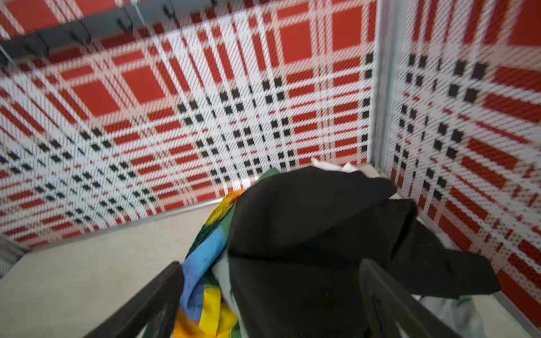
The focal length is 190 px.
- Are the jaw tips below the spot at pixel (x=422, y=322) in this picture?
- No.
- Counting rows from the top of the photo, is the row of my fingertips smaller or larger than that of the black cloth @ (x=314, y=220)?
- The row number is larger for the fingertips.
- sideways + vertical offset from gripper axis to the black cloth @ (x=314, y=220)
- It's 52 millimetres right and 73 millimetres down in the gripper's frame.
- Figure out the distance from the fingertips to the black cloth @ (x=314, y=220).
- It's 147 millimetres.
